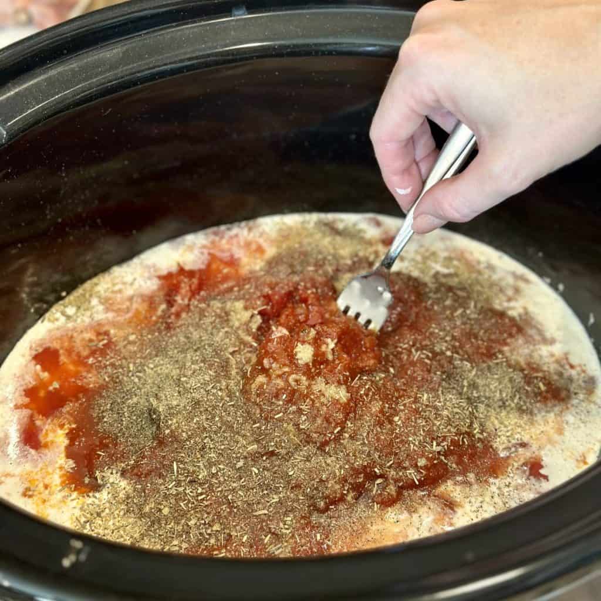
Question: At what distance from the camera does the metal fork appear?
Answer: about 455 millimeters

Question: At what distance from the camera does point <577, 97> appear?
Answer: about 354 millimeters

Question: At what distance from the camera does point <201, 162> appear?
Answer: about 482 millimeters

Question: At what distance from the camera does point <116, 45> appear?
Answer: about 435 millimeters

Question: At what distance from the camera does point <58, 259> appear?
Answer: about 465 millimeters

Question: If you measured straight from the metal fork at pixel <377, 281> to point <58, 259> with a ruler, what would you get?
Answer: about 150 millimeters

